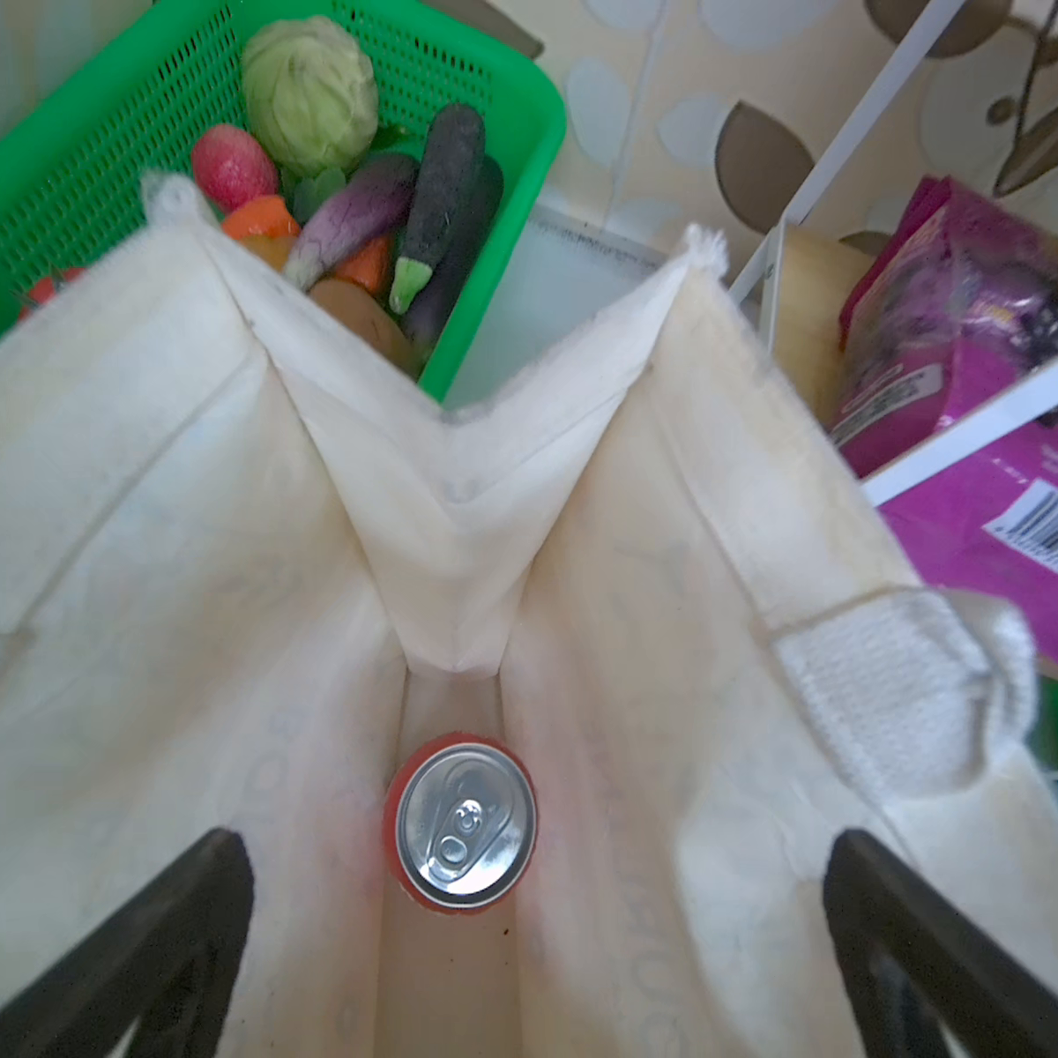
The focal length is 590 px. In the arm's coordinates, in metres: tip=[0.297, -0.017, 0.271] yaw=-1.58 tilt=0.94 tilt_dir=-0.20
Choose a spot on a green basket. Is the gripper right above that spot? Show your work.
Green basket: at (45, 204)
Spot straight below the gripper: (440, 851)
Error right in the picture: about -0.236 m
Error up in the picture: about 0.306 m
Picture right, in the arm's axes = (cos(yaw), sin(yaw)) = (cos(-1.58), sin(-1.58)) = (-0.009, -1.000)
Picture up, in the arm's axes = (-sin(yaw), cos(yaw)) = (1.000, -0.009)
Move = error right * picture right + error up * picture up = -0.236 * (-0.009, -1.000) + 0.306 * (1.000, -0.009) = (0.308, 0.233) m
Target = tip + move = (0.297, -0.017) + (0.308, 0.233) = (0.605, 0.216) m
Length of the move = sqrt(0.308^2 + 0.233^2) = 0.386 m
Lined up (within 0.02 m)? 0.386 >= 0.02, so no
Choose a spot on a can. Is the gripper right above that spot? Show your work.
Can: at (463, 799)
Spot straight below the gripper: (440, 851)
Error right in the picture: about 0.008 m
Error up in the picture: about 0.017 m
Picture right, in the arm's axes = (cos(yaw), sin(yaw)) = (cos(-1.58), sin(-1.58)) = (-0.009, -1.000)
Picture up, in the arm's axes = (-sin(yaw), cos(yaw)) = (1.000, -0.009)
Move = error right * picture right + error up * picture up = 0.008 * (-0.009, -1.000) + 0.017 * (1.000, -0.009) = (0.017, -0.008) m
Target = tip + move = (0.297, -0.017) + (0.017, -0.008) = (0.314, -0.025) m
Length of the move = sqrt(0.017^2 + (-0.008)^2) = 0.019 m
Lined up (within 0.02 m)? 0.019 < 0.02, so yes
